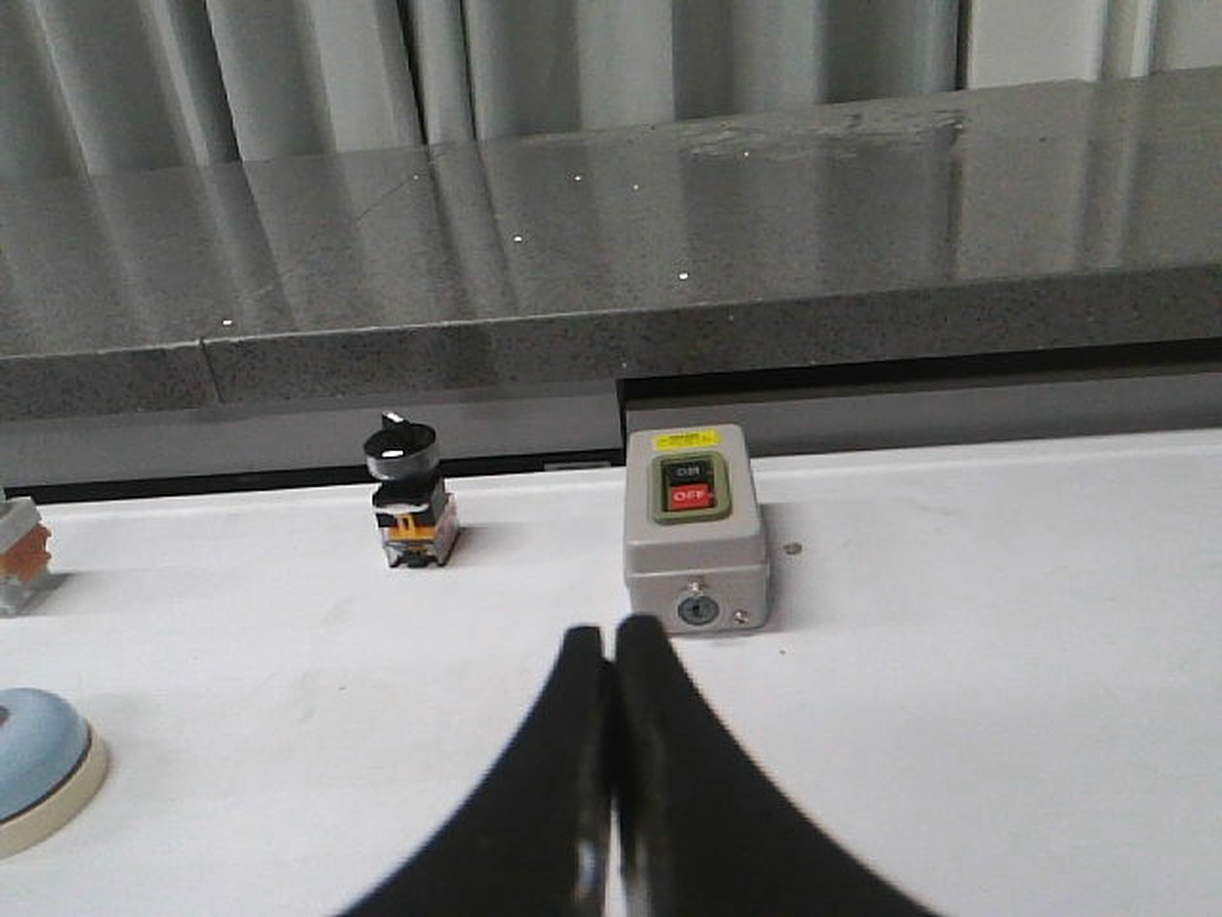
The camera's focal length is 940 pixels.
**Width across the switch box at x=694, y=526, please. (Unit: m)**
0.055 meters.

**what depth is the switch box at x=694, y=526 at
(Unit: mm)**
381 millimeters.

